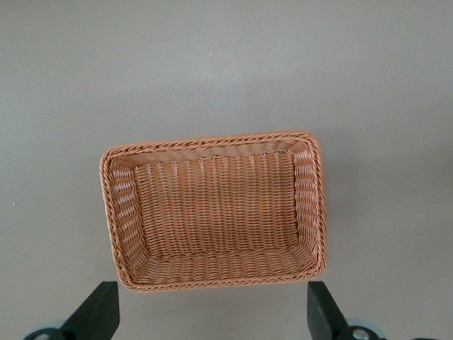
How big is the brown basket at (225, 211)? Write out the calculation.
Real size ≈ 34.2 cm
Opposite edges: (108, 220), (323, 203)
Apparent size = sqrt((323 - 108)^2 + (220 - 203)^2) = 216 px
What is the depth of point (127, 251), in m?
0.535
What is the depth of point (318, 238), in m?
0.513
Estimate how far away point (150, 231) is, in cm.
57.0
